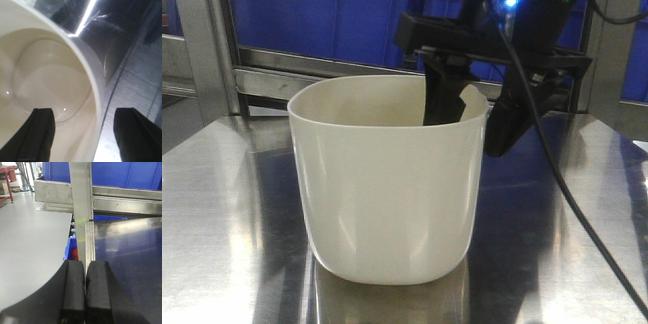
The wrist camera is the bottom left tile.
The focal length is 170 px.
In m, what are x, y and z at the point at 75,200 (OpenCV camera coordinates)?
(-0.016, -0.132, 0.511)

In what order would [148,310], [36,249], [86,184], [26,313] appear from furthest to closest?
[36,249] → [86,184] → [148,310] → [26,313]

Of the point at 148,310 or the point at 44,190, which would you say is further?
the point at 44,190

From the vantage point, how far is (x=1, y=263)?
4.915ft

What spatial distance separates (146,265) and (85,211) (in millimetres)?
265

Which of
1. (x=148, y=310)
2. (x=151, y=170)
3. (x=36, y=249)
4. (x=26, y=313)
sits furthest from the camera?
(x=36, y=249)

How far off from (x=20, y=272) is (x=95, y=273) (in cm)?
137.4

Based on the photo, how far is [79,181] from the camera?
48.4 centimetres

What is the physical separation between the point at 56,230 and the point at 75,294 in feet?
6.491

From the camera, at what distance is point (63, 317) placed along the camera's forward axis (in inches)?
2.84

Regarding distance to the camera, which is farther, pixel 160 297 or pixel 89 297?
pixel 160 297

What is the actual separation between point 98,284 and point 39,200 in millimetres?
528

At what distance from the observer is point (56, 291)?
8.1 centimetres

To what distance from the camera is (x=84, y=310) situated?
0.077 meters

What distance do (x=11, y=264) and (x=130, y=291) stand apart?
1376 millimetres

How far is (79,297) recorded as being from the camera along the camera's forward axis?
0.081 metres

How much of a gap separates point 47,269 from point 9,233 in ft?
3.194

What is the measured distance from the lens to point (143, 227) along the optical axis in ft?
1.772

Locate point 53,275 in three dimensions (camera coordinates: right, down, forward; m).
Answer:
(-0.016, 0.019, 0.098)

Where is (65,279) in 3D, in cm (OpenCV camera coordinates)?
(-0.8, 2.0, 9.2)

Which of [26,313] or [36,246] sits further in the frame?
[36,246]

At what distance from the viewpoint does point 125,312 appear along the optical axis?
0.070 m

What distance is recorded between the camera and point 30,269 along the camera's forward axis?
1.378 meters
